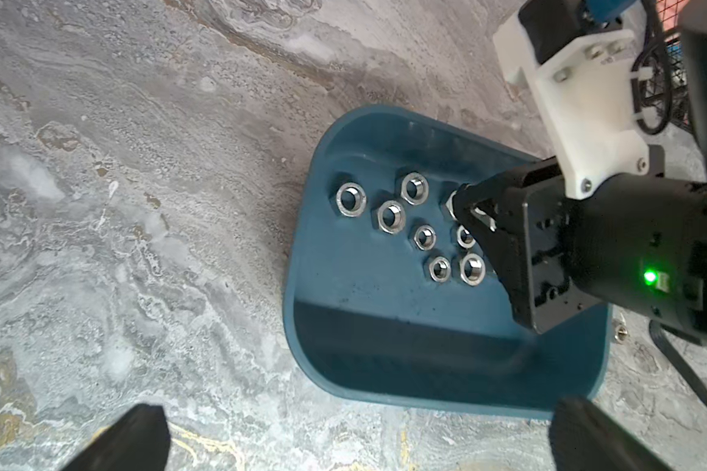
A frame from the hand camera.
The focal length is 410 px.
1. Is the gap between the fingertips and the nut @ column 352, row 197 smaller than 30 centimeters? Format: JSON
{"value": true}
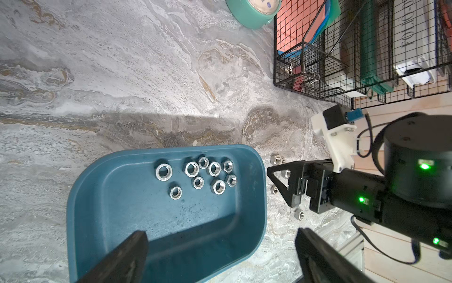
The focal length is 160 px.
2. Is the gap between the fingertips and the teal storage box @ column 204, row 230 smaller than 8.7 centimeters? Format: JSON
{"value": false}
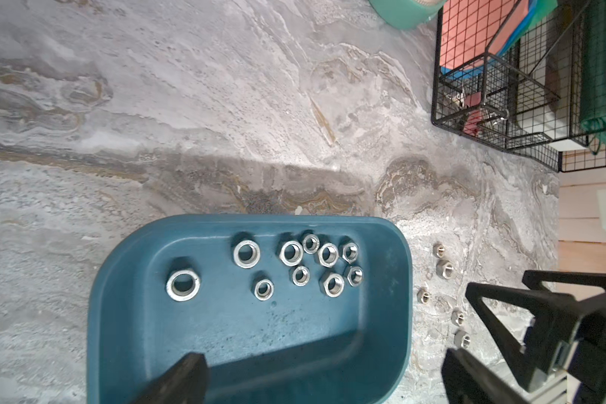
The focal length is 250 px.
3. Is the gap between the fingertips and the nut @ column 445, row 269 smaller than 50 centimeters? Format: JSON
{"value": true}
